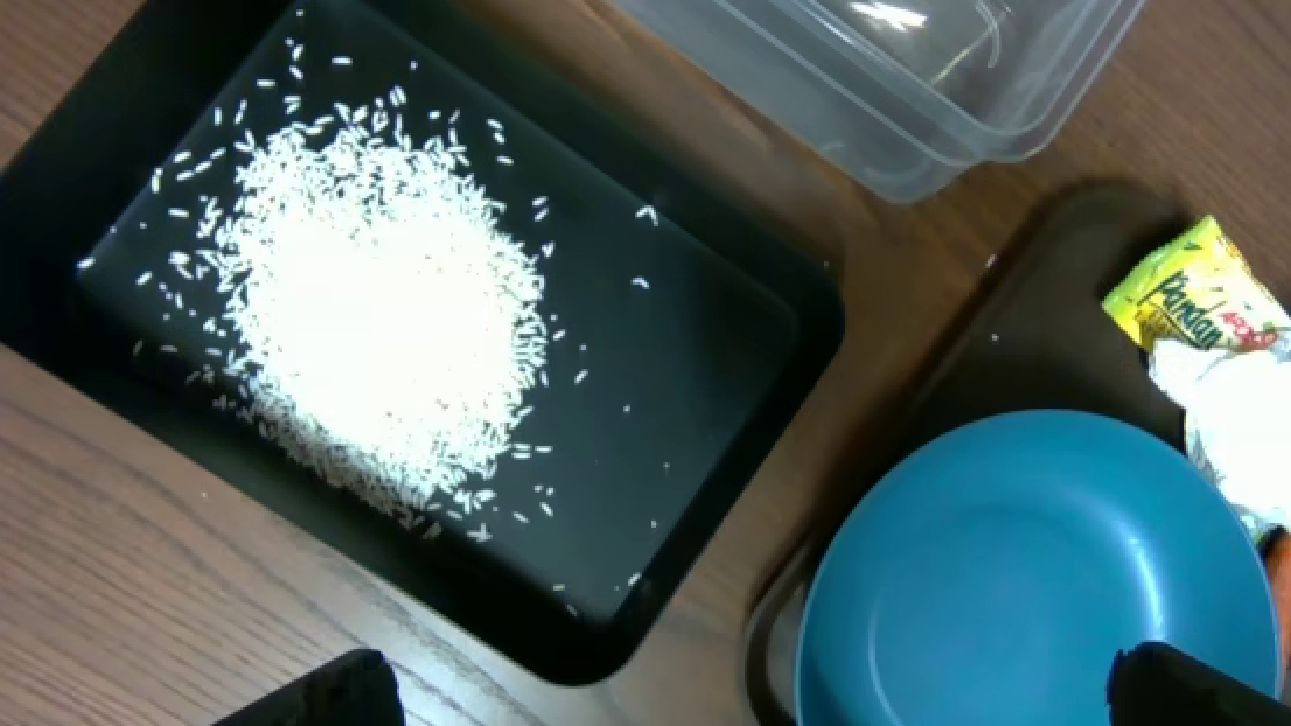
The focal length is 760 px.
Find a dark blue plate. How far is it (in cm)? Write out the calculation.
Pixel: (1042, 547)
Edge pixels: (803, 626), (1275, 621)
Size in the image = √((1275 − 803)² + (626 − 621)²) = 472 px
True size ≈ 19.2 cm
Distance = focal length × true size / size in the image = 760 × 19.2 / 472 = 30.9 cm
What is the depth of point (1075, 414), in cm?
30.7
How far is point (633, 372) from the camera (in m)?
0.320
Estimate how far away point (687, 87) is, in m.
0.328
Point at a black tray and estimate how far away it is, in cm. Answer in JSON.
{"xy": [706, 348], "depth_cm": 32.5}
